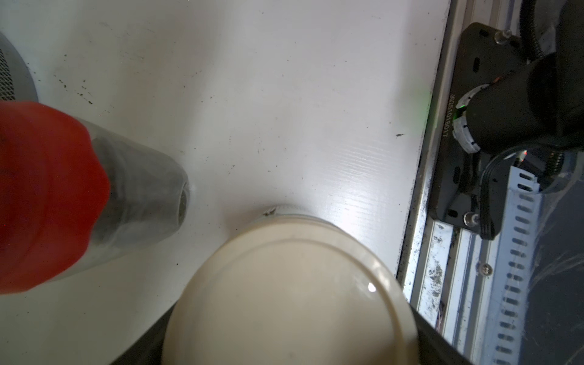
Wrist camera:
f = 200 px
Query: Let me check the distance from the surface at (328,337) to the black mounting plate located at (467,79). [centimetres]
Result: 25.6 cm
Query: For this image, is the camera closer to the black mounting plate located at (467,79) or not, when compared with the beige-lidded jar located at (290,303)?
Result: no
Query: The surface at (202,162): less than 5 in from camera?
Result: no
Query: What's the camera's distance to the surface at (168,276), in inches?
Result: 7.0 in
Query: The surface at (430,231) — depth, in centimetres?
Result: 19.9 cm
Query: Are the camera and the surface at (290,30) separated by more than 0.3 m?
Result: no
